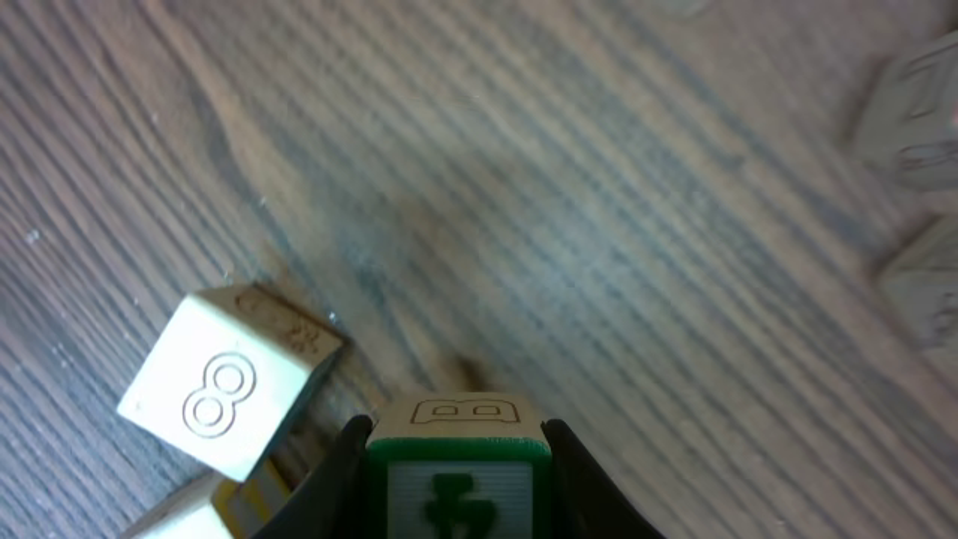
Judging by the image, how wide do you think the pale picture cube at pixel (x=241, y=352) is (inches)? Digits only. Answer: 1.2
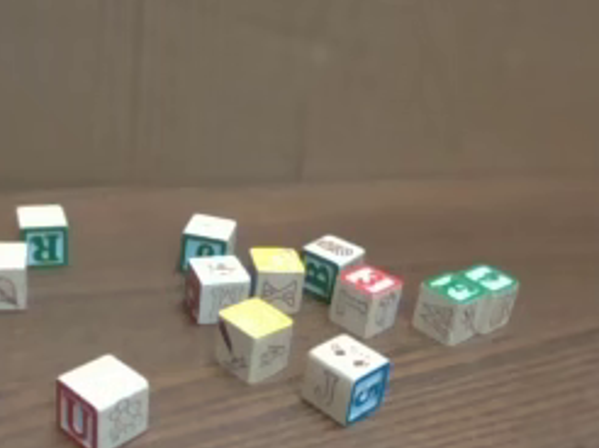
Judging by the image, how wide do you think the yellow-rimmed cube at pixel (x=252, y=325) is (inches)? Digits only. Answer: 1.5
